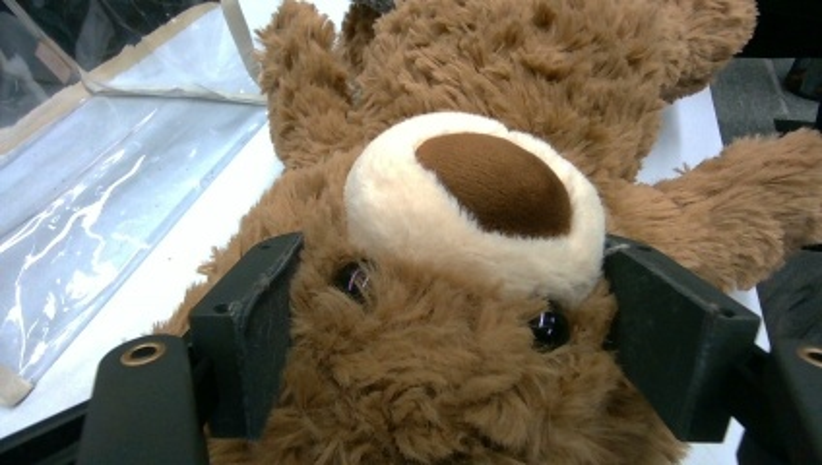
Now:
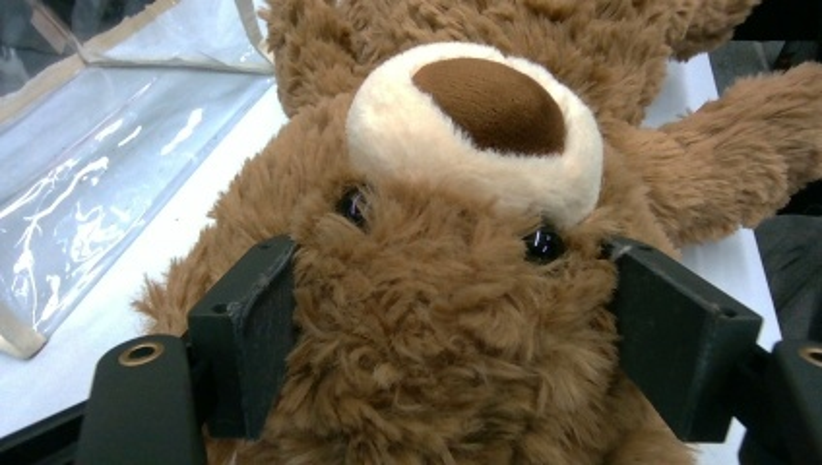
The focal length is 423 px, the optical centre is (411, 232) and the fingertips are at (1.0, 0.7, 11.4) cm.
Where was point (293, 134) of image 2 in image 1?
[288, 194]
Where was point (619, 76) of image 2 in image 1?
[615, 134]
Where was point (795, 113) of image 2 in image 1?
[792, 180]
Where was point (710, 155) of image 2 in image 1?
[706, 218]
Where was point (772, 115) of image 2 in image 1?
[769, 181]
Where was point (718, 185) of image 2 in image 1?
[714, 247]
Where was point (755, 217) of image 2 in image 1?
[750, 281]
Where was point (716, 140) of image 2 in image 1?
[712, 202]
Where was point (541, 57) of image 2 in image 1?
[538, 118]
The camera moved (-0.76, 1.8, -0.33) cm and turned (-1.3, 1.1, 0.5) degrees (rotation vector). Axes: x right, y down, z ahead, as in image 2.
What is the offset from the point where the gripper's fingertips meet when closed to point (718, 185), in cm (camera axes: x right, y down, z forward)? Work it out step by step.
In image 1: (714, 247)
Lens distortion: small
Corrected for the turn = (714, 247) rotated by (1.3, -1.1, -0.5) degrees = (702, 235)
Disparity in y = 235 − 185 = 50 px
Pixels from centre = 235 − 232 = 3 px
Depth = (focal length × move down − pixels from centre × move ahead) ÷ disparity = (423 × 1.8 − 3 × (-0.33)) ÷ 50 = (761.4 − (-0.99)) ÷ 50 = 762.39 ÷ 50 = 15.2 cm
Right of the camera ≈ 11.2 cm
Down from the camera ≈ -1.7 cm
From the fingertips = (right, down, depth) − fingertips = (11.2, -1.7, 15.2) − (1.0, 0.7, 11.4) = (10.2, -2.4, 3.8) cm
Between the fingers? no
